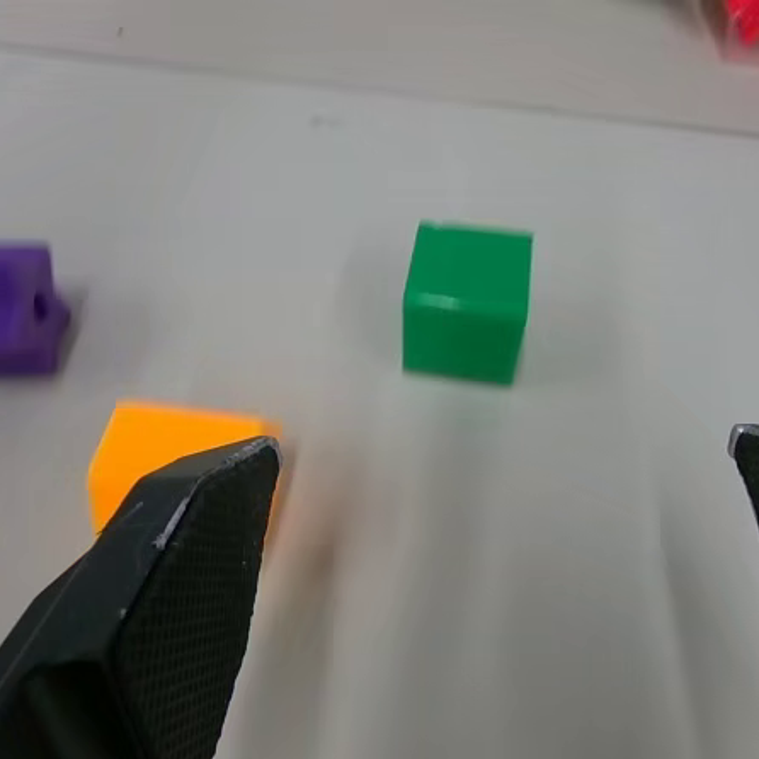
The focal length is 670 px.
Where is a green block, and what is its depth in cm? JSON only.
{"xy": [467, 290], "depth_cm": 15.2}
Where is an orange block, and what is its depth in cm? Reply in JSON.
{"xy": [148, 434], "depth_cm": 12.6}
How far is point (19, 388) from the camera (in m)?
0.156
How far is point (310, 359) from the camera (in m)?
0.166
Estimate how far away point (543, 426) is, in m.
0.161
